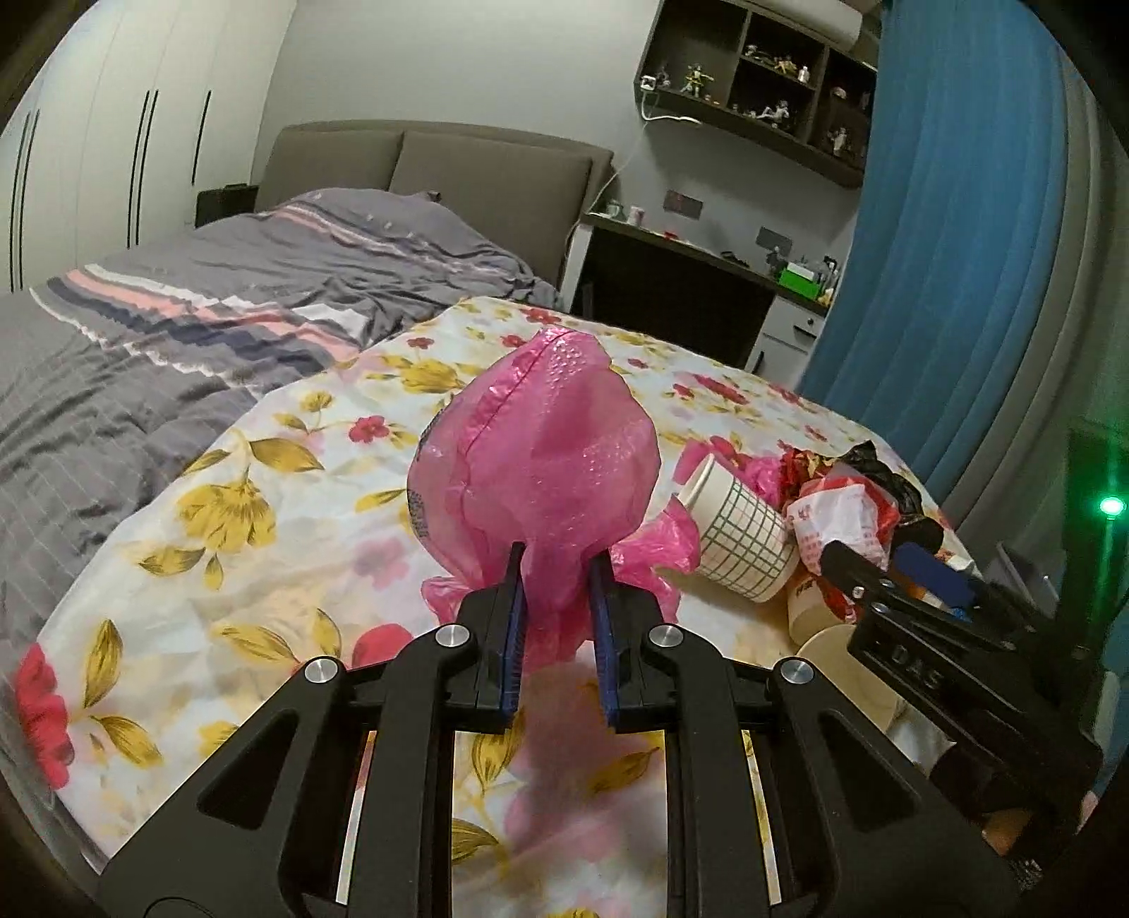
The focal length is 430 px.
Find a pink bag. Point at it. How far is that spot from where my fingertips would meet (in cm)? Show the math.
Where the fingertips would meet: at (558, 562), depth ≈ 13.1 cm
Pink bag: at (542, 454), depth ≈ 9.3 cm
Ahead = object depth - fingertip depth = 9.3 - 13.1 = -3.8 cm
Right of the fingertips ≈ -0.3 cm
Down from the fingertips ≈ -3.4 cm
Distance = √(ahead² + right² + down²) = √((-3.8)² + (-0.3)² + (-3.4)²) = 5.1 cm
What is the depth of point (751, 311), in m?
1.384
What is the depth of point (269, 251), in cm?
109.1
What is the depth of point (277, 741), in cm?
4.5
